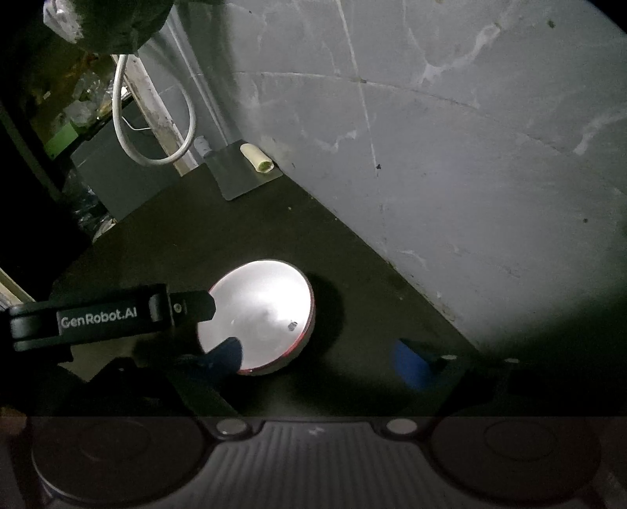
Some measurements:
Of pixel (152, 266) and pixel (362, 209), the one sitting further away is pixel (152, 266).
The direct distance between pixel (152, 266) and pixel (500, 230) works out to 0.342 metres.
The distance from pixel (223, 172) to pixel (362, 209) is 0.259 metres.
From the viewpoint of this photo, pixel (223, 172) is 0.388 metres away.
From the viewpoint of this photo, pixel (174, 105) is 0.537 metres away.
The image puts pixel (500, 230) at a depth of 0.101 metres.
